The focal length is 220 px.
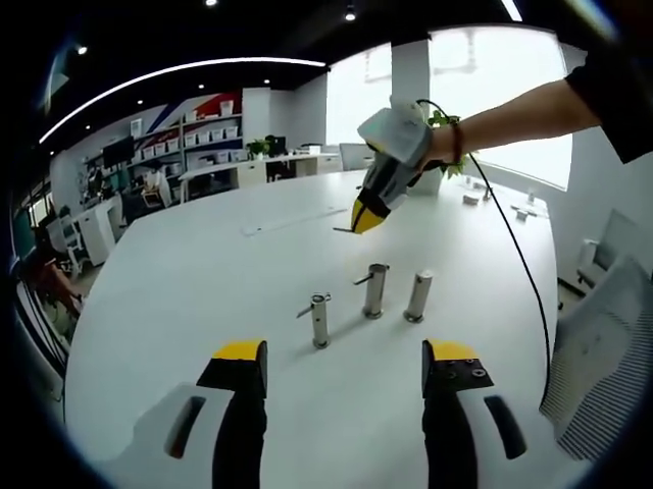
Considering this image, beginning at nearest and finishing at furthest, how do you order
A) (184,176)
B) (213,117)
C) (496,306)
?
(496,306), (184,176), (213,117)

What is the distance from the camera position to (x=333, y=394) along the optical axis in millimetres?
160

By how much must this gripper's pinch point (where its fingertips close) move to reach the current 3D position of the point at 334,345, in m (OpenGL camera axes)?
(-0.011, -0.044, -0.096)

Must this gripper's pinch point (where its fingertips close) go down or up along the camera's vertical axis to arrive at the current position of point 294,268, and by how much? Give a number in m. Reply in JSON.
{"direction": "up", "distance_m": 0.026}

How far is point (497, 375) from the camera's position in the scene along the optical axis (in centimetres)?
15.4

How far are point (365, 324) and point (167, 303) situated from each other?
0.964ft

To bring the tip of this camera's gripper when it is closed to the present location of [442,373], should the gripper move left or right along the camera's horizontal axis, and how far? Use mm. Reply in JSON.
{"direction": "right", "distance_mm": 39}

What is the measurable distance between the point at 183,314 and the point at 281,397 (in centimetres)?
18.6

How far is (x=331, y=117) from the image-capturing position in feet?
12.761

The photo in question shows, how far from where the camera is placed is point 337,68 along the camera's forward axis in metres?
3.316

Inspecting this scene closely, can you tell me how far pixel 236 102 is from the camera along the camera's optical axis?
13.162 ft

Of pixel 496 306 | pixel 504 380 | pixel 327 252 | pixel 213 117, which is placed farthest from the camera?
pixel 213 117

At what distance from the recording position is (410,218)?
556 mm

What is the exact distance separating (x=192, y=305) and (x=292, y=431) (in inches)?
8.84

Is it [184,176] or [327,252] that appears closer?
[327,252]

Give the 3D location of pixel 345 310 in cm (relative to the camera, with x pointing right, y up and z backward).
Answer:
(0.6, -7.7, -26.0)

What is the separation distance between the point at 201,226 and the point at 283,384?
519 millimetres

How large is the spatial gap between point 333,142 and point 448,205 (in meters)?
3.958

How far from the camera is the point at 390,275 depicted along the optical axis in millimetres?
326

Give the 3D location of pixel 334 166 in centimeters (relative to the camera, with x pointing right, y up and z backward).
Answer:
(-11.0, 133.6, -335.2)

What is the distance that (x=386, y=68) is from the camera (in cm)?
251.6

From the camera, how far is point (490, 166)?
6.071 ft

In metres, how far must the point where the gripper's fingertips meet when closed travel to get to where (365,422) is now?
0.089

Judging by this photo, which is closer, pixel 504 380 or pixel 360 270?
pixel 504 380

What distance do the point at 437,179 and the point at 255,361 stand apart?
865 mm

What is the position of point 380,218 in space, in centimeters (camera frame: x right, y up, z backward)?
(5.4, 4.2, -29.5)

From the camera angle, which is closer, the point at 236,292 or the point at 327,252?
the point at 236,292
